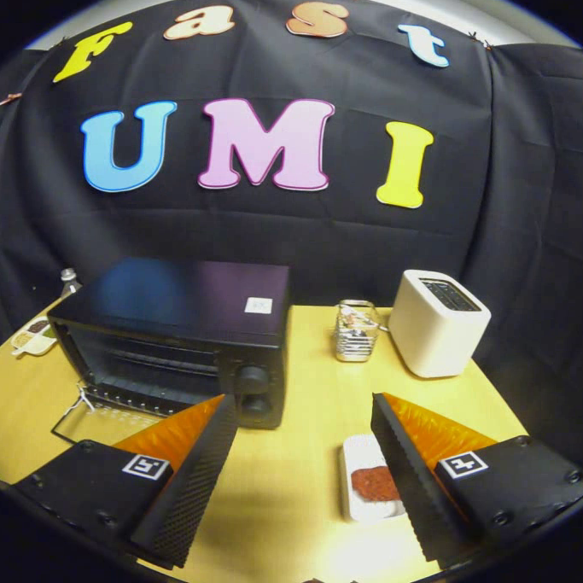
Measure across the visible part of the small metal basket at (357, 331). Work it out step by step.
Actual size: about 8.2 cm
Opposite edges: (335, 328), (378, 335)
Size in pixels = sqrt((378 - 335)^2 + (335 - 328)^2) = 44 px
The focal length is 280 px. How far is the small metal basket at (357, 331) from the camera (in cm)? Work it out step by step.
Depth = focal length * actual size / size in pixels = 280 * 8.2 / 44 = 52.2 cm
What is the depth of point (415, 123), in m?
0.67
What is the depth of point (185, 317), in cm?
29.6
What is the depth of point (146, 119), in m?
0.56
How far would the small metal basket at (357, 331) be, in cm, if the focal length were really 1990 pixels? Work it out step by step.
Depth = focal length * actual size / size in pixels = 1990 * 8.2 / 44 = 370.9 cm
